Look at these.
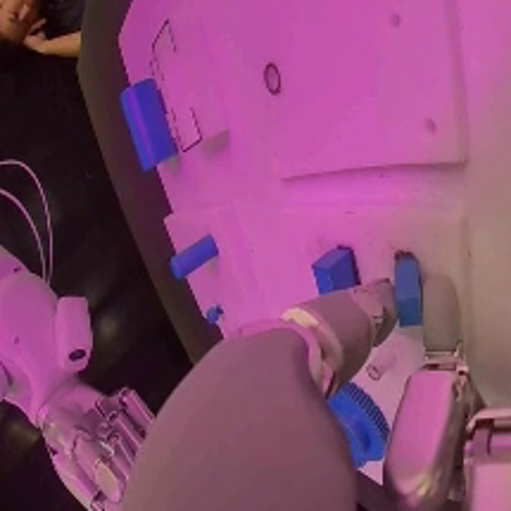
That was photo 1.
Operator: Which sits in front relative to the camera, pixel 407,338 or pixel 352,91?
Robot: It looks like pixel 352,91 is nearer.
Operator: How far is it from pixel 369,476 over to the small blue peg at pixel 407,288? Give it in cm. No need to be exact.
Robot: I get 21 centimeters.
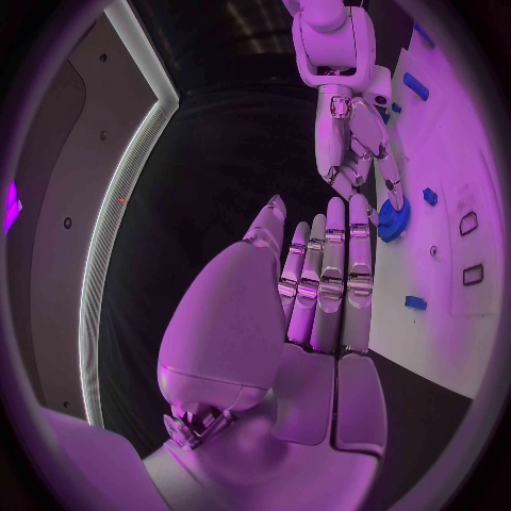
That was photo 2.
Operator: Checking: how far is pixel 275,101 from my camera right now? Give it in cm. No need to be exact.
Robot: 77 centimeters or so.
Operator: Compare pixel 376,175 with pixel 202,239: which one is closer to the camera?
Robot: Pixel 376,175, it seems.
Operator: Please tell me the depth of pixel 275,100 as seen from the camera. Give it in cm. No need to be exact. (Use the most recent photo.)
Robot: Looks like 77 centimeters.
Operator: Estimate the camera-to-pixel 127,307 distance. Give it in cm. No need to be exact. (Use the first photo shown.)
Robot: 111 centimeters or so.
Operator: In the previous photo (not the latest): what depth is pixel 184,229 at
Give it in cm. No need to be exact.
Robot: I'd say 33 centimeters.
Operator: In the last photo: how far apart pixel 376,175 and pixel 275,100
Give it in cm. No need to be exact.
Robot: Estimated: 90 centimeters.
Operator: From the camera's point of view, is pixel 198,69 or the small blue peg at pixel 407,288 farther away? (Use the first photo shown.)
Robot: Pixel 198,69 lies farther out.
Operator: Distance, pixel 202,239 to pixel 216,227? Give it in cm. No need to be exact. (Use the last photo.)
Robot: Best guess: 8 centimeters.
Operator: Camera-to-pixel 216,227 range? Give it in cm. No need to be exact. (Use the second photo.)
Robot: Looks like 66 centimeters.
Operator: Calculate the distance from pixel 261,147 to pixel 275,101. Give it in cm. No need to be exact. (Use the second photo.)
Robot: Best guess: 39 centimeters.
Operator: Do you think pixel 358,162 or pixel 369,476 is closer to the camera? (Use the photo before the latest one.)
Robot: It's pixel 358,162.
